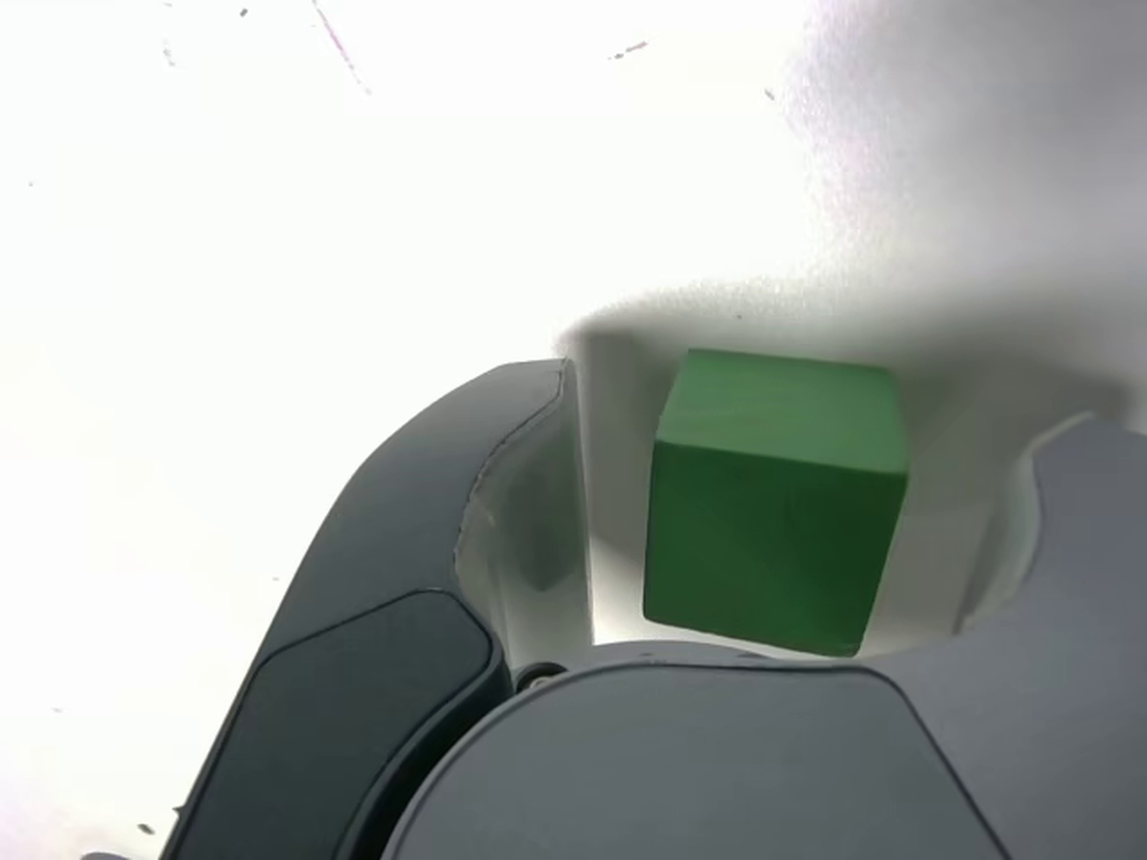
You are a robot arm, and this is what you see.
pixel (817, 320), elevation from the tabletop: 0.0 cm
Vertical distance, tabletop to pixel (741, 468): 4.2 cm
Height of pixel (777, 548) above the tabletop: 4.3 cm
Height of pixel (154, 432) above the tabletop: 0.0 cm
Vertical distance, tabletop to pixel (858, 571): 4.3 cm
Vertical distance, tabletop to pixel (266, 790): 11.0 cm
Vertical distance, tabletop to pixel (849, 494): 4.2 cm
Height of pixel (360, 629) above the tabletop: 9.3 cm
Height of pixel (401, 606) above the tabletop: 9.0 cm
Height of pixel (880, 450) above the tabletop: 3.5 cm
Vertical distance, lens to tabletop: 13.7 cm
